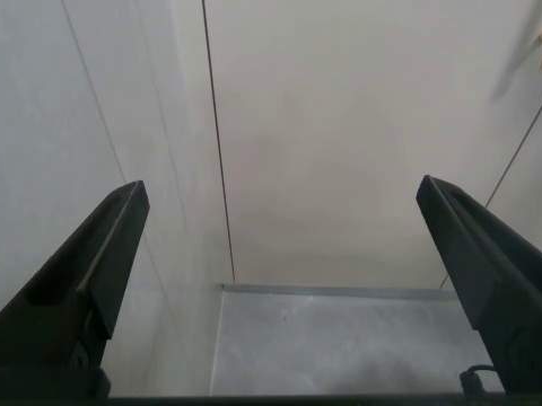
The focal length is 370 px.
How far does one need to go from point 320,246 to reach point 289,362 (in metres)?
0.253

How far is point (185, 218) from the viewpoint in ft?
1.399

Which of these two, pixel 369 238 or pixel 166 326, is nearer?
pixel 166 326

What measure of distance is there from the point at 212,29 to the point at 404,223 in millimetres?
414

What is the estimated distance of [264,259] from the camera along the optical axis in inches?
26.11

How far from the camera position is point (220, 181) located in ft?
1.709

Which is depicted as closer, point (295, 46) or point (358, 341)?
point (295, 46)

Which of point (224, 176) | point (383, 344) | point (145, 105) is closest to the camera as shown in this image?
point (145, 105)

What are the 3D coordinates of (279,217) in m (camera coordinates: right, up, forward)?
(0.013, -0.023, 0.587)

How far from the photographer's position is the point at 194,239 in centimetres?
48.3

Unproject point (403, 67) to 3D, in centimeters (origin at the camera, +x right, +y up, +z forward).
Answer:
(14.9, 15.3, 42.1)

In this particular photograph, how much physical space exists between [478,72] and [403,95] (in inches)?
3.24

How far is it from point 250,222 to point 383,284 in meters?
0.310

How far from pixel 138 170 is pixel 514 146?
48.1cm

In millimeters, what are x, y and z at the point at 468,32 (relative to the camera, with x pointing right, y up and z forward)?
(208, 181, 396)

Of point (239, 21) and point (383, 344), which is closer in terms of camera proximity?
point (239, 21)

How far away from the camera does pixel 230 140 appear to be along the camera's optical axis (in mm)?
485

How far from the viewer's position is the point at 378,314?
79.4cm

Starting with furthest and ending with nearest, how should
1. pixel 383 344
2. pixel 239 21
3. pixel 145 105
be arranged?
1. pixel 383 344
2. pixel 239 21
3. pixel 145 105

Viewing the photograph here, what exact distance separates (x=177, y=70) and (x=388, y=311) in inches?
26.23

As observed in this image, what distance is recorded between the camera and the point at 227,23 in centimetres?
37.1

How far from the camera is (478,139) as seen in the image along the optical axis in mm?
488

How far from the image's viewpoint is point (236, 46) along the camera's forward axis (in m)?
0.389
